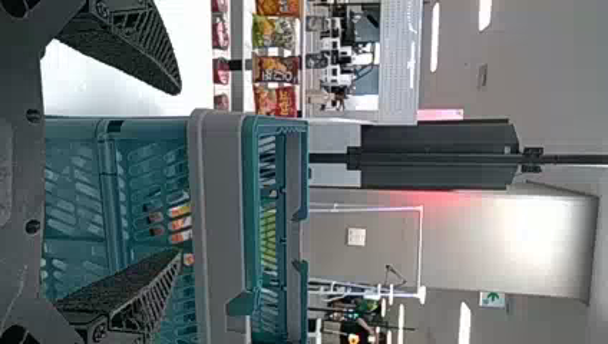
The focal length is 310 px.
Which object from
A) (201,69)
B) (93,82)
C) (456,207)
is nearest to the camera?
(93,82)

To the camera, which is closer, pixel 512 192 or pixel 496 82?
pixel 512 192

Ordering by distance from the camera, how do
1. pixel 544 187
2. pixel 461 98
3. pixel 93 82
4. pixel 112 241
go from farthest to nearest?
1. pixel 461 98
2. pixel 544 187
3. pixel 93 82
4. pixel 112 241

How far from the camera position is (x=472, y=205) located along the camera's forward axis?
2.146 metres

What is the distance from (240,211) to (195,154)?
0.202ft

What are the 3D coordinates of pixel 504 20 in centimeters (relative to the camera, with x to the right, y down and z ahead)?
(234.1, -175.9, 360.0)

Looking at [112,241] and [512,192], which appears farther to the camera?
[512,192]

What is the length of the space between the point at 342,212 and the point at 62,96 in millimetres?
2085

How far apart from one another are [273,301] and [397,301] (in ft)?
15.227

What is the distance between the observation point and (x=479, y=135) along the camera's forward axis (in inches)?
56.84

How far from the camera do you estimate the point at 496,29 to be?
12.148 feet

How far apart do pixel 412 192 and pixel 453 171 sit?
0.752m

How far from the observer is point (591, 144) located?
231.6 centimetres

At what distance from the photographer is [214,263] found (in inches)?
10.86

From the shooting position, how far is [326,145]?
7.460ft

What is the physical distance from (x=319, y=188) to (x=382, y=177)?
837 mm

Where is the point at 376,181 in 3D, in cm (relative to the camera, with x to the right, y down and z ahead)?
(36.5, 5.3, 157.4)

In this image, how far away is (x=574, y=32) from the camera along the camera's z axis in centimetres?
264.4

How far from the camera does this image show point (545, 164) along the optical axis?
4.383 feet

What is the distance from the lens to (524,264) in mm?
2130

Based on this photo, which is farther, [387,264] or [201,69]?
[387,264]

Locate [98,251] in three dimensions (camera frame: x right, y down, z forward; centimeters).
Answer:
(-19.8, 7.8, 29.6)

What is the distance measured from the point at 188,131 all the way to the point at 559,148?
327.2cm
